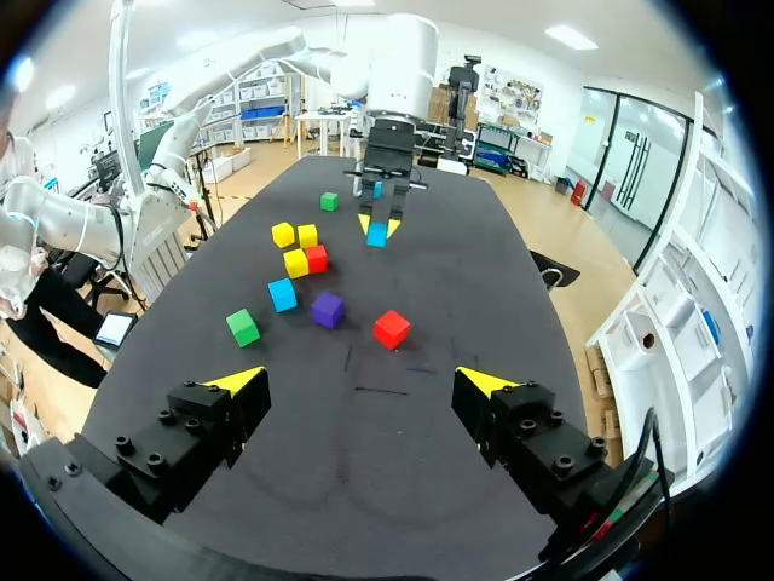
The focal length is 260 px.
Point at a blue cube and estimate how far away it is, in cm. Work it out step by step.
Pixel: (281, 289)
Edge pixels: (279, 281), (288, 309)
Apparent span = sqrt((288 - 279)^2 + (309 - 281)^2) = 29 px
Real span ≈ 3.8 cm
Depth = focal length * real span / apparent span = 260 * 3.8 / 29 = 34.1 cm
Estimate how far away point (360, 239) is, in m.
0.47
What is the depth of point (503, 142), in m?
3.42
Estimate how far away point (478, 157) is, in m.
3.45
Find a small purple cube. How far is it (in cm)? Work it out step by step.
Pixel: (329, 308)
Edge pixels: (321, 324), (335, 295)
Apparent span = sqrt((335 - 321)^2 + (324 - 295)^2) = 32 px
Real span ≈ 4.1 cm
Depth = focal length * real span / apparent span = 260 * 4.1 / 32 = 33.3 cm
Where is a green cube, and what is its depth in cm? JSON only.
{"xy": [243, 327], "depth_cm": 27.0}
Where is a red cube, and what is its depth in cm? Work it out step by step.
Pixel: (391, 329)
Edge pixels: (379, 341), (403, 317)
Apparent span = sqrt((403 - 379)^2 + (341 - 317)^2) = 34 px
Real span ≈ 4.0 cm
Depth = focal length * real span / apparent span = 260 * 4.0 / 34 = 30.6 cm
